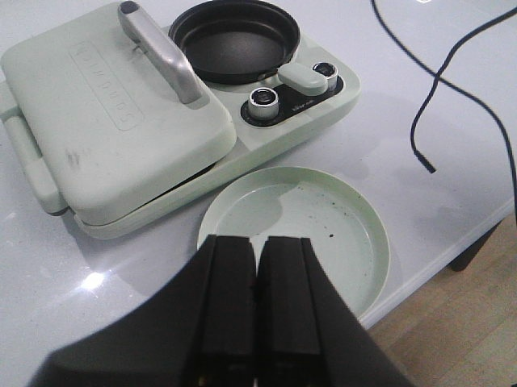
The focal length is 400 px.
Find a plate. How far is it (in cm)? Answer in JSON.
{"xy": [296, 201], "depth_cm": 43.1}
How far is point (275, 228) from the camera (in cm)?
41.1
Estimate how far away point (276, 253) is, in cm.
10.4
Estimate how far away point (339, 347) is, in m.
0.071
